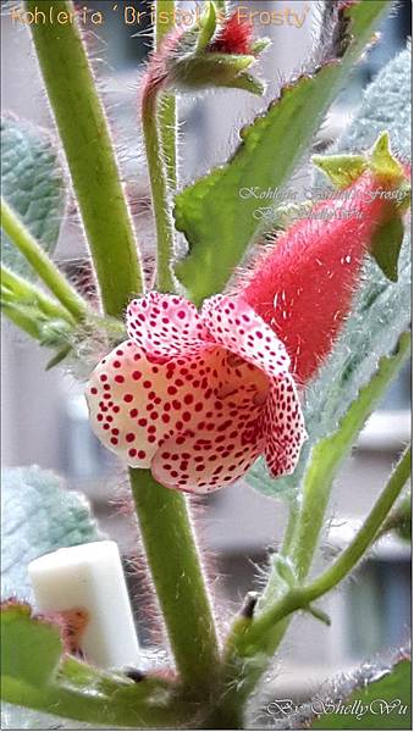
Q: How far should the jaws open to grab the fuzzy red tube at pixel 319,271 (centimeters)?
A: About 1.2 cm across.
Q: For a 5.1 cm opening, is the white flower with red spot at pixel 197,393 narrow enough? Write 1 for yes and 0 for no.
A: 1
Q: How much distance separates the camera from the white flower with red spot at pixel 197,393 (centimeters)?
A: That's 19.4 cm.
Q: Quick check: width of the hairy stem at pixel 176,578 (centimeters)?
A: Probably around 0.7 cm.
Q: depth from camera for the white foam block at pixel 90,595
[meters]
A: It's roughly 0.226 m from the lens.
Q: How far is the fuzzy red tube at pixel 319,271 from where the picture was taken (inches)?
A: About 8.3 in.
